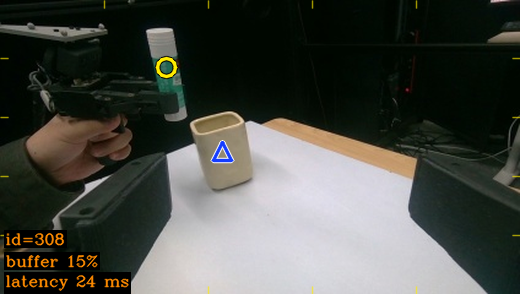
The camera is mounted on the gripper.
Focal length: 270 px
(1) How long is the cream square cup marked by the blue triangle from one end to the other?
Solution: 0.13 meters.
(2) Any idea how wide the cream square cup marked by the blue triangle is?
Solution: 0.08 meters.
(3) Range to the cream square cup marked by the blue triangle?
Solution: 0.42 meters.
